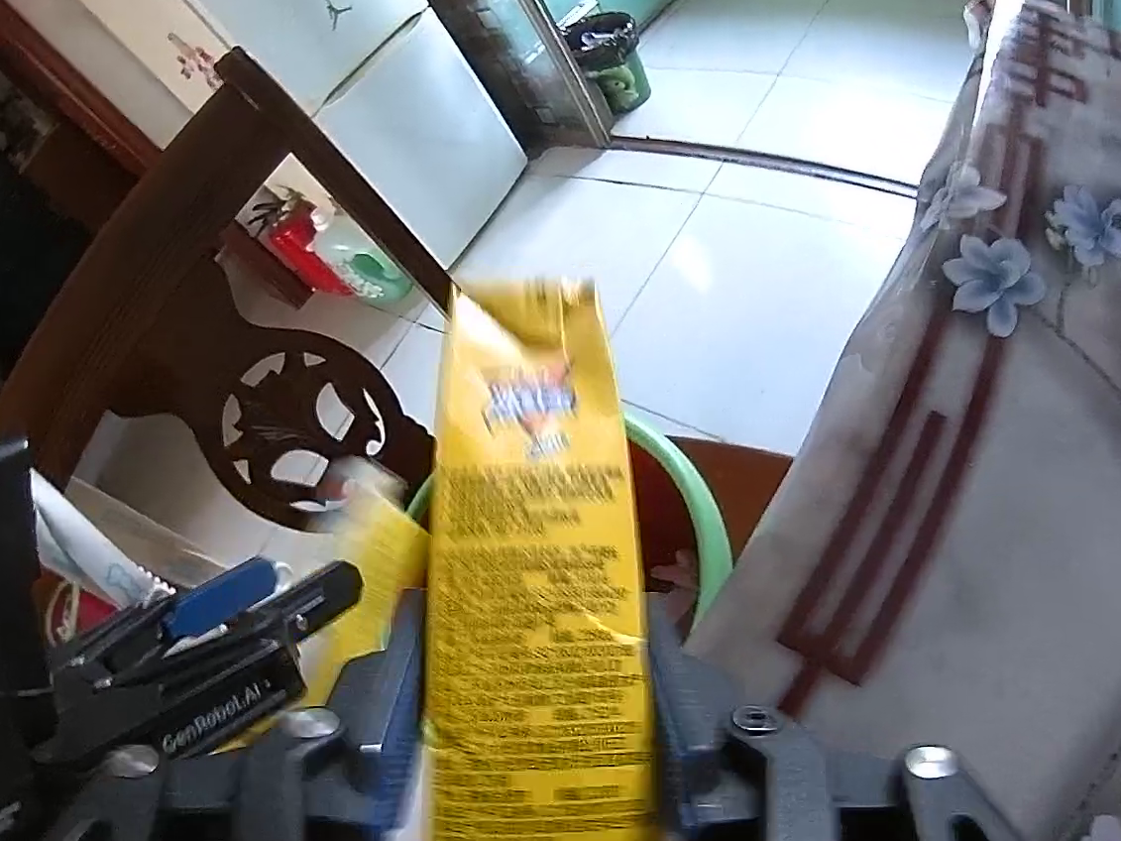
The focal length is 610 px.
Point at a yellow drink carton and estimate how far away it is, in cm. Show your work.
Location: (535, 636)
Endpoints: (426, 596), (645, 596)
Span in pixels = 645 - 426 = 219 px
Real span ~ 3.7 cm
Depth = focal length * real span / span in pixels = 610 * 3.7 / 219 = 10.3 cm
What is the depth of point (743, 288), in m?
1.204
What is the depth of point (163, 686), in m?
0.139
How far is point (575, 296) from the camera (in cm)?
12.7
